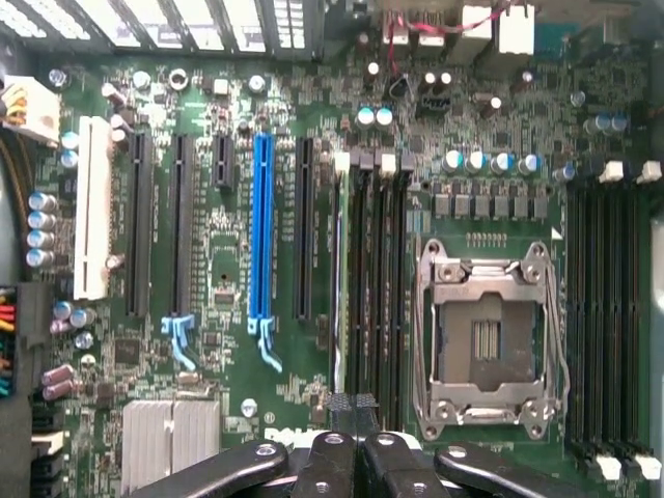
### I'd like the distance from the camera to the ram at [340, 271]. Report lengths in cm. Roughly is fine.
20 centimetres

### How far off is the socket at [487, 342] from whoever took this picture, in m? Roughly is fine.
0.21 metres

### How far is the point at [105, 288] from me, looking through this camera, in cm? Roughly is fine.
20 centimetres

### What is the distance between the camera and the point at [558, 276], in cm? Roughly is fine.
22 centimetres

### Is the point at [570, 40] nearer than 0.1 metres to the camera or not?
no

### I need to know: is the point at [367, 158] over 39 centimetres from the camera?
no

